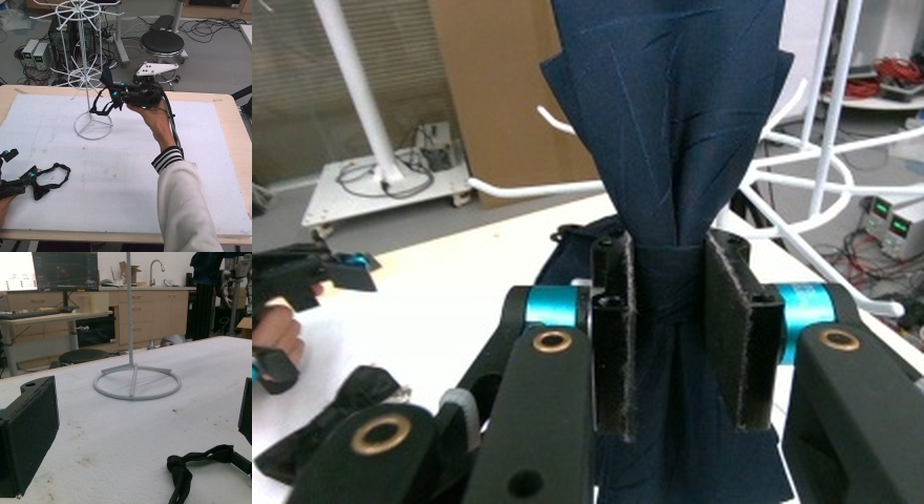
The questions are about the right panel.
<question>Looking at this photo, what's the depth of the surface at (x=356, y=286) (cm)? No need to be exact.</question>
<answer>37 centimeters</answer>
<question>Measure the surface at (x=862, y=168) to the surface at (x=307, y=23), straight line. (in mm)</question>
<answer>2596 millimeters</answer>
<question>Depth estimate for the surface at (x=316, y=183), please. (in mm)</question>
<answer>2440 millimeters</answer>
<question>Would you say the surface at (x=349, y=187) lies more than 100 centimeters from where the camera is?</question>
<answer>yes</answer>
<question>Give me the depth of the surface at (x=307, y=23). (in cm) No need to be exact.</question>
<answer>212 centimeters</answer>
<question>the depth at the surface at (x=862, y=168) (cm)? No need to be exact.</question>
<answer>201 centimeters</answer>
